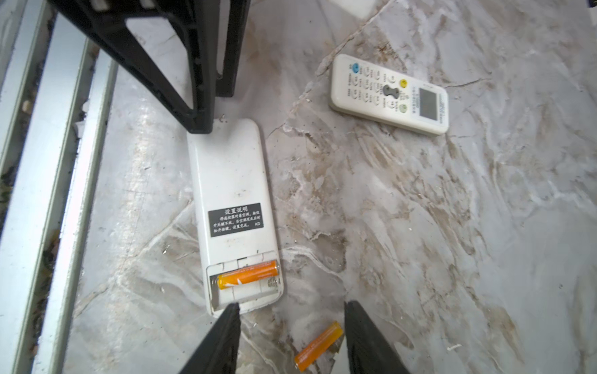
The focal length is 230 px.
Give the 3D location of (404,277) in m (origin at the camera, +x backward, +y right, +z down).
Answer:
(-0.217, 0.099, 0.080)

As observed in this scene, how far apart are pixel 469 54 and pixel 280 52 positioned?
0.855 feet

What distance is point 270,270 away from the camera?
6.22 inches

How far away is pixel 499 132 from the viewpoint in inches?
11.55

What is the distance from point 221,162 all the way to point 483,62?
0.363m

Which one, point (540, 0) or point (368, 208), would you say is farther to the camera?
point (540, 0)

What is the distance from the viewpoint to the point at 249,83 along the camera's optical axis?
0.200 m

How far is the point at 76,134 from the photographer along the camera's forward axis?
0.509ft

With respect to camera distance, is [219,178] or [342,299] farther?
[342,299]

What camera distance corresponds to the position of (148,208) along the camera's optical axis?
0.161 metres

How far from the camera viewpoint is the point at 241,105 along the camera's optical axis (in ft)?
0.640

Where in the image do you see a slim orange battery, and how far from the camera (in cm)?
[318, 347], 17.4 cm

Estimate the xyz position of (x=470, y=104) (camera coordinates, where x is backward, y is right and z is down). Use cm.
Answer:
(-28.6, 21.4, -9.6)

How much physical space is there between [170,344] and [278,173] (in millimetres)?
137

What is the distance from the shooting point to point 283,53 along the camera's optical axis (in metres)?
0.216

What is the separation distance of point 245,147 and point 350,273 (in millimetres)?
134

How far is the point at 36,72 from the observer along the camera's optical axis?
0.154 m

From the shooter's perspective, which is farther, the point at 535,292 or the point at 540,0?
the point at 540,0
